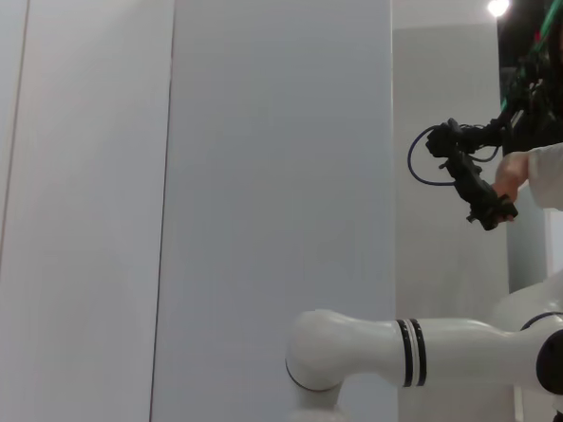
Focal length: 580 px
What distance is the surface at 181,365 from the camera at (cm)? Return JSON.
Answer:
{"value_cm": 91.9}
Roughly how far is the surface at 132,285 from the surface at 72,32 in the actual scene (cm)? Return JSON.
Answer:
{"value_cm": 35.9}
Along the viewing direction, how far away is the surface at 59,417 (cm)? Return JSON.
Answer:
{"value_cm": 67.1}
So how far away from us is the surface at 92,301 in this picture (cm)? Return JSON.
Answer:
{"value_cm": 74.6}
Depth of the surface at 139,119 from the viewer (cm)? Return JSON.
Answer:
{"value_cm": 89.2}
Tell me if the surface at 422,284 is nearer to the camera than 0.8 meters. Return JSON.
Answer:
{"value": false}
